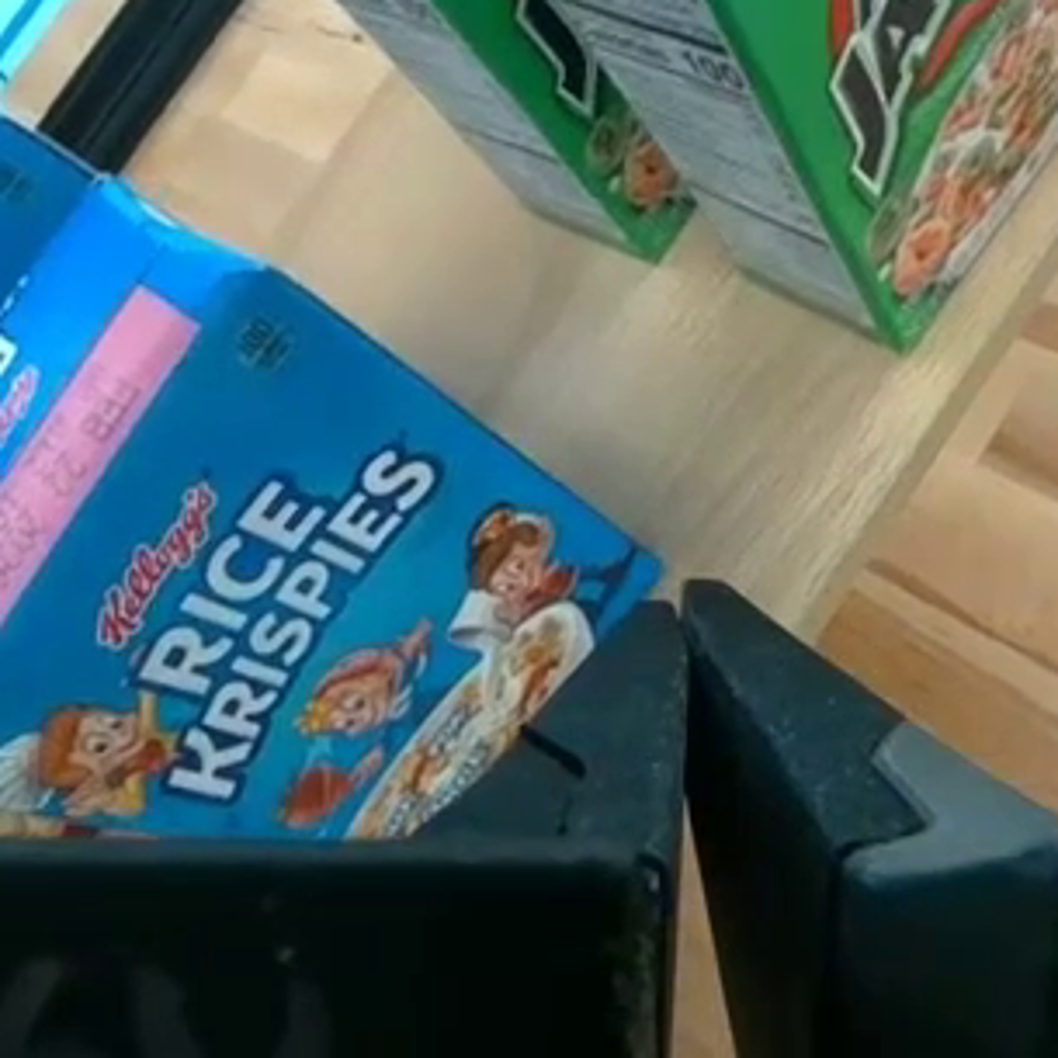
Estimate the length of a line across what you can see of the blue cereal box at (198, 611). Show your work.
Real span ≈ 7.1 cm
Edge pixels: (43, 815), (394, 358)
Span in pixels = √((394 − 43)² + (815 − 358)²) = 576 px
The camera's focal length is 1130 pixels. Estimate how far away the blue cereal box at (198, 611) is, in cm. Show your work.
Distance = focal length × real span ÷ span in pixels = 1130 × 7.1 ÷ 576 = 13.9 cm
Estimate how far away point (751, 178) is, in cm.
18.5
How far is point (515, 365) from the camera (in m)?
0.265
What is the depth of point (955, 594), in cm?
34.2
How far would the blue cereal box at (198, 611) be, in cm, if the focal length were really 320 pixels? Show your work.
Distance = focal length × real span ÷ span in pixels = 320 × 7.1 ÷ 576 = 3.9 cm
